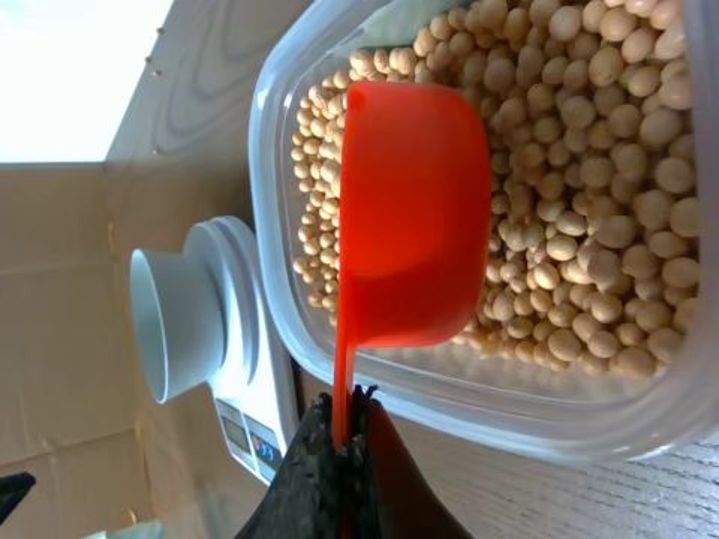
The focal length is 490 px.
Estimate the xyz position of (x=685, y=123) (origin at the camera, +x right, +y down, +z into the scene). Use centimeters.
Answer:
(5.9, -2.7, 9.2)

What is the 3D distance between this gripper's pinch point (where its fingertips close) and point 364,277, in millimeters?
34

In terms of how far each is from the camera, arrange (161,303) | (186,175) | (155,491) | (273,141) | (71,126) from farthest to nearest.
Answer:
(155,491) > (71,126) > (186,175) > (161,303) > (273,141)

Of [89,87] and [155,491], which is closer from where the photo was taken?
[89,87]

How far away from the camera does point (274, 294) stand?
0.613ft

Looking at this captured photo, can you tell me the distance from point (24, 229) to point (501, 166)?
43.88 inches

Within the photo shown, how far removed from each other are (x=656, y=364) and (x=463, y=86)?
82mm

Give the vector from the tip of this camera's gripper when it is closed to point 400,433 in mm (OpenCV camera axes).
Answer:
(27, 52, 163)

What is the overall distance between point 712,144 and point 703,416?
39mm

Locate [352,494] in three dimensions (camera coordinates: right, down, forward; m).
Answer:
(-0.001, 0.034, 0.074)

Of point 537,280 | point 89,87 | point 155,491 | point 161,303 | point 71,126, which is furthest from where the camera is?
point 155,491

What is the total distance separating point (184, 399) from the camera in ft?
2.16

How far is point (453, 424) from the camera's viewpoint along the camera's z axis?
11.9 centimetres

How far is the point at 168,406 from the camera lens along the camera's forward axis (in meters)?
0.76

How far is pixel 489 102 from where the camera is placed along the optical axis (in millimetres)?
126

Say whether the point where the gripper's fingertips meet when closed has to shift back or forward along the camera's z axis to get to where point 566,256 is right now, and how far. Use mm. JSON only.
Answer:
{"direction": "forward", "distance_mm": 21}

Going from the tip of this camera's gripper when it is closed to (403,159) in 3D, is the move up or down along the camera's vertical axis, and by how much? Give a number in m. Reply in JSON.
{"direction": "up", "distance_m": 0.056}

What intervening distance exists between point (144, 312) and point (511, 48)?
0.38 meters

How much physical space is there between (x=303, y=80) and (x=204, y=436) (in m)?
0.54

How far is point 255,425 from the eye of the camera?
38.0cm

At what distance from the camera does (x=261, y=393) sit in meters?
0.35

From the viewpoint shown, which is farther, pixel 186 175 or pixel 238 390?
pixel 186 175

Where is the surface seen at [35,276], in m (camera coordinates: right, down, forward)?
(-0.678, 0.014, 0.970)

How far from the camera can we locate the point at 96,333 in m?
1.03

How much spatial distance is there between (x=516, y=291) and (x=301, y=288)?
8.5cm

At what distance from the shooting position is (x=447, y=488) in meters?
0.23

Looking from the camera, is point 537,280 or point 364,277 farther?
point 537,280
